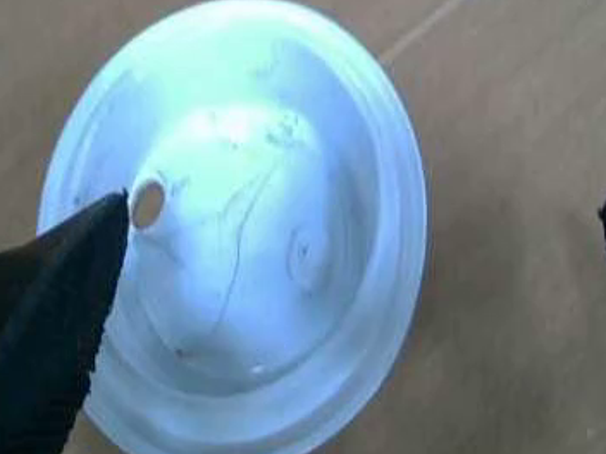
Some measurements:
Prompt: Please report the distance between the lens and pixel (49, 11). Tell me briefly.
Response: Close to 19.6 centimetres.

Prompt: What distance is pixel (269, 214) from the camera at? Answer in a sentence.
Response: It's roughly 15.3 centimetres from the lens.

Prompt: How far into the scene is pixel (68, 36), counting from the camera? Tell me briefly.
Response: About 19.2 centimetres from the camera.

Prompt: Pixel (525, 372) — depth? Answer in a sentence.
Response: It's about 14.3 centimetres away.

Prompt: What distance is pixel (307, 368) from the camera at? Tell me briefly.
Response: 14.1 centimetres, roughly.

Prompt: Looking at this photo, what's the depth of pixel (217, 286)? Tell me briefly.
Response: Roughly 14.9 centimetres from the viewpoint.

